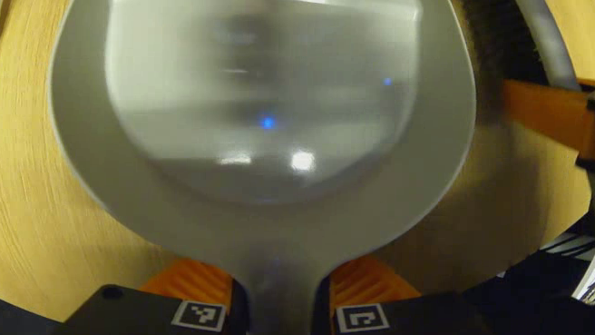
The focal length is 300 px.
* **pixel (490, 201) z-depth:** 19.7 centimetres
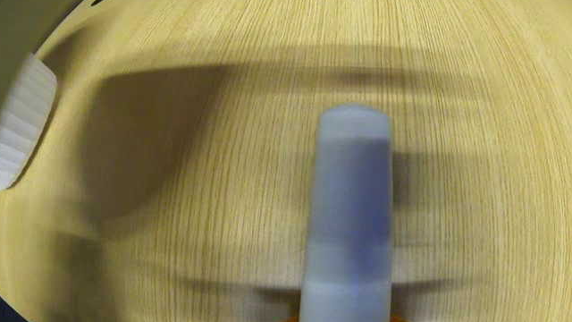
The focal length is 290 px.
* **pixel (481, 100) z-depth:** 15.9 centimetres
